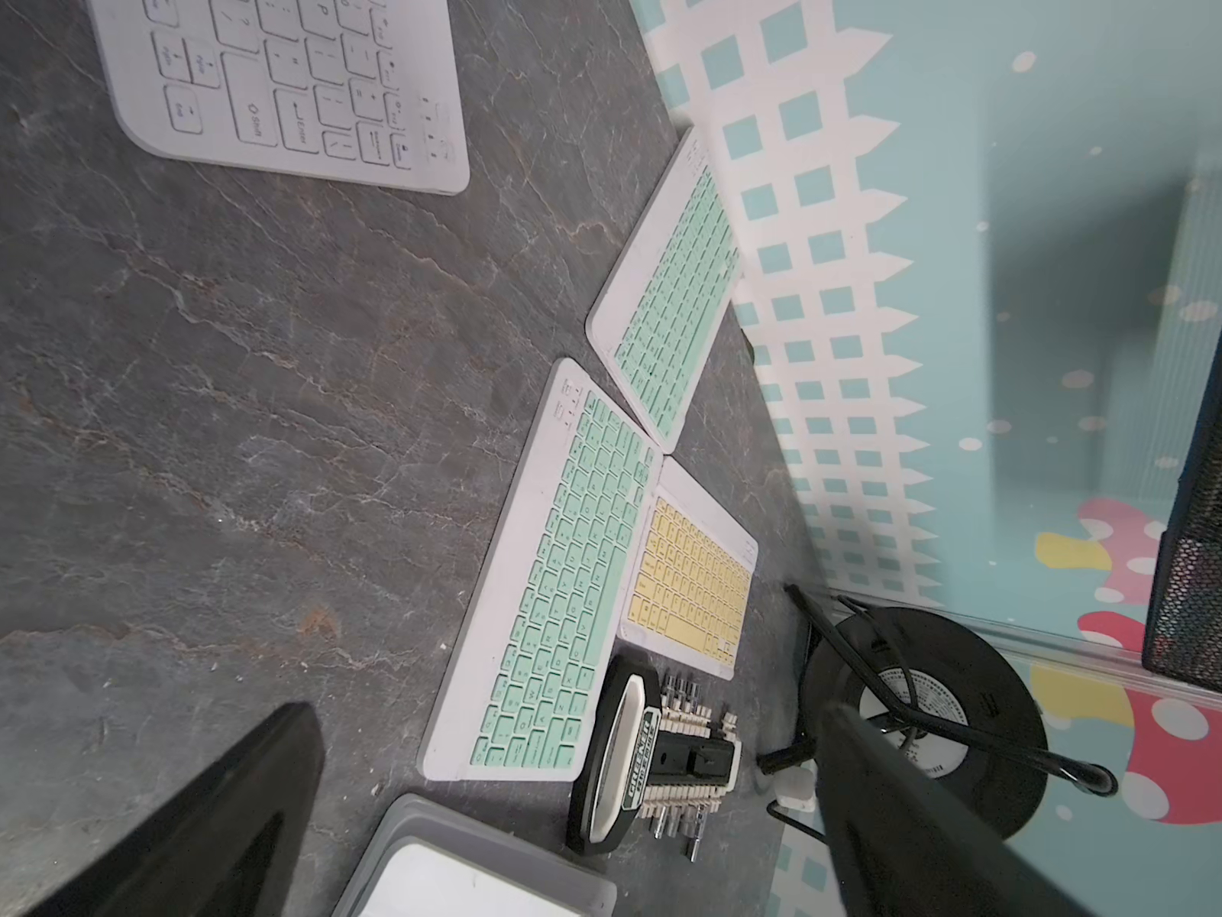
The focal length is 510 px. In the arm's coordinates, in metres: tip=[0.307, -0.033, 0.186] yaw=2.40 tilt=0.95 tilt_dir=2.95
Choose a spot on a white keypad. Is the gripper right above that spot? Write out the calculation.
White keypad: at (299, 89)
Spot straight below the gripper: (239, 572)
Gap right in the picture ~ 0.024 m
Gap up in the picture ~ 0.186 m
Picture right, in the arm's axes = (cos(yaw), sin(yaw)) = (cos(2.40), sin(2.40)) = (-0.737, 0.675)
Picture up, in the arm's axes = (-sin(yaw), cos(yaw)) = (-0.675, -0.737)
Move = gap right * picture right + gap up * picture up = 0.024 * (-0.737, 0.675) + 0.186 * (-0.675, -0.737) = (-0.143, -0.121) m
Goal = tip + move = (0.307, -0.033) + (-0.143, -0.121) = (0.164, -0.154) m
Length of the move = sqrt((-0.143)**2 + (-0.121)**2) = 0.187 m
Lined up (within 0.02 m)? 0.187 >= 0.02, so no
